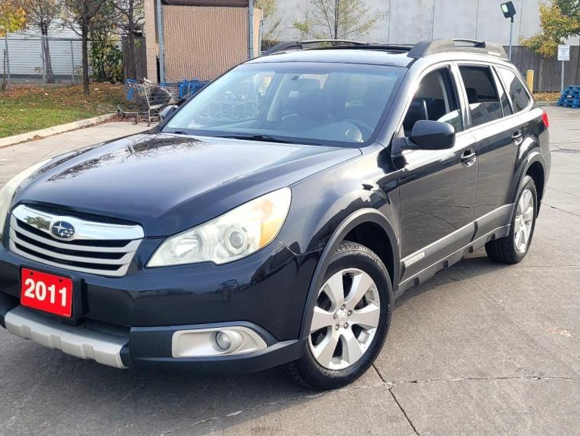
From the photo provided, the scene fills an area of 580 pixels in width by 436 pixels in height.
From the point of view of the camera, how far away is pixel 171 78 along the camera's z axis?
64.3 ft

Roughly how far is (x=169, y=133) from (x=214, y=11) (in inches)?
628

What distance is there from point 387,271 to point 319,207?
68 centimetres

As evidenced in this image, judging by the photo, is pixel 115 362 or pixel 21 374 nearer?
pixel 115 362

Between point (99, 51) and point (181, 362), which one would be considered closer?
point (181, 362)

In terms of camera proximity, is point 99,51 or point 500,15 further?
point 500,15

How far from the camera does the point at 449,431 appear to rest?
315 cm

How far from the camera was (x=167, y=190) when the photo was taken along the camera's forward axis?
319 cm

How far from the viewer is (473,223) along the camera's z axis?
4825 mm

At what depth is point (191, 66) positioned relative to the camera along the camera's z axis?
64.4ft

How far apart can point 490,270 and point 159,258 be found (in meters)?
3.39

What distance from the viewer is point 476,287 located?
5.20 meters

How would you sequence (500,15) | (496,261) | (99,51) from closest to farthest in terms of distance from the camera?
(496,261)
(99,51)
(500,15)

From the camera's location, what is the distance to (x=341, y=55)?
4.74 metres

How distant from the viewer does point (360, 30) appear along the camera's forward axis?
114 feet

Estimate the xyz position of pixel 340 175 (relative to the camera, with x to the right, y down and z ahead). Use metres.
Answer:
(0.25, -0.20, 3.50)

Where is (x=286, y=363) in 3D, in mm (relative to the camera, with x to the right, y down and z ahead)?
(-13, 675, 3360)

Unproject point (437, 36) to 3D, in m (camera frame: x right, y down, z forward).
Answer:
(7.27, -8.94, 35.54)

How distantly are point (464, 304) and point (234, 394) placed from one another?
1985 mm

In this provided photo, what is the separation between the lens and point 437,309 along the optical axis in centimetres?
473

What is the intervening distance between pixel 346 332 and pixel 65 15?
2252 cm

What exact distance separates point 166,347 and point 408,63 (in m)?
2.40

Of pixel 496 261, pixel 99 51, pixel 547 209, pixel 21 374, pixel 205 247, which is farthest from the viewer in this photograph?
pixel 99 51
